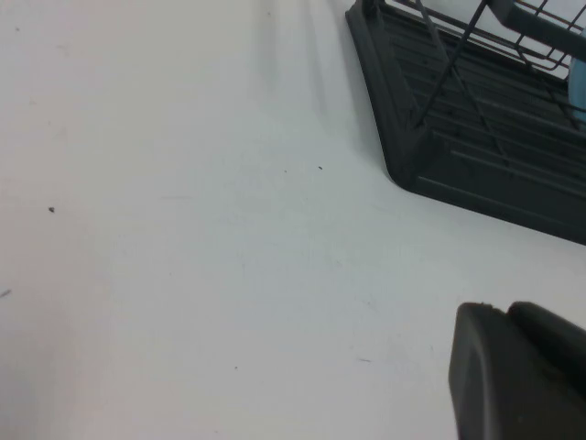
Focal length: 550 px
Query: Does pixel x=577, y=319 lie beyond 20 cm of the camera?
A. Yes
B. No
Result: A
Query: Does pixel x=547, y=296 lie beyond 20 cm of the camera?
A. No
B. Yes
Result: B
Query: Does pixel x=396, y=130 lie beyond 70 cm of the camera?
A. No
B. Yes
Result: A
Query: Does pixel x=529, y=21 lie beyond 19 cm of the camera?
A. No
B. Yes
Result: B
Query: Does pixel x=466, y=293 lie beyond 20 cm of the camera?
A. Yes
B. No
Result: A
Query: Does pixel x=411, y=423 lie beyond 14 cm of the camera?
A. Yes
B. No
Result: A
